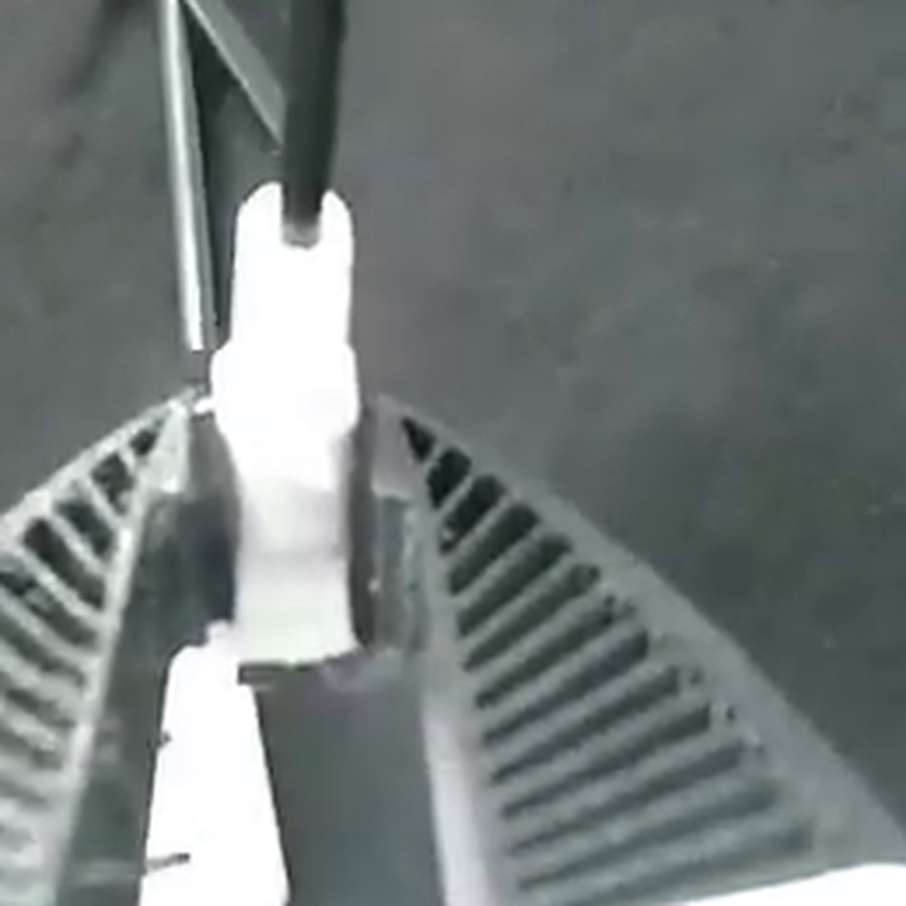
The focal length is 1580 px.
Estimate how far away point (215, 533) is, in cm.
12.4
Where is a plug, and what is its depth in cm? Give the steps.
Location: (285, 344)
Edges: (286, 239), (286, 666)
Apparent size = 666 - 239 = 427 px
Real size: about 3.4 cm
Distance from the camera = focal length * real size / apparent size = 1580 * 3.4 / 427 = 12.6 cm
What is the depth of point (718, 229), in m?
0.195
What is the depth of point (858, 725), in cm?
17.5
